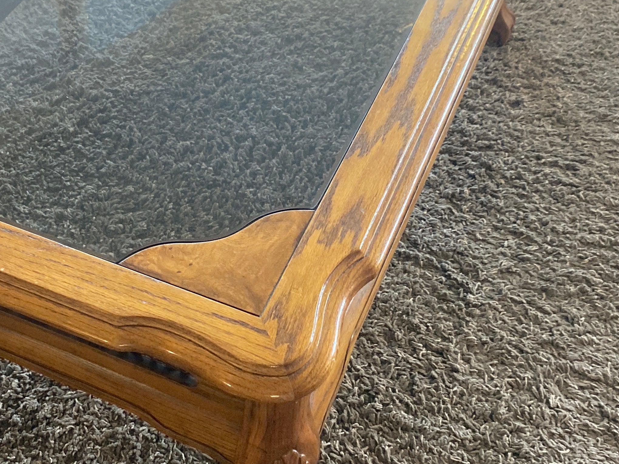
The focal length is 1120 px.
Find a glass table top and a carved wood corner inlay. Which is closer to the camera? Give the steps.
Glass table top: at (192, 25), depth ~ 175.6 cm
Carved wood corner inlay: at (230, 260), depth ~ 133.6 cm
Comparison: 133.6 < 175.6
Answer: carved wood corner inlay
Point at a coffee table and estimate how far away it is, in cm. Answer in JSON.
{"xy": [171, 117], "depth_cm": 160.1}
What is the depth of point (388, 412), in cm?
173.1
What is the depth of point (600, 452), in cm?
168.8
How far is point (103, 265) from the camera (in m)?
1.334
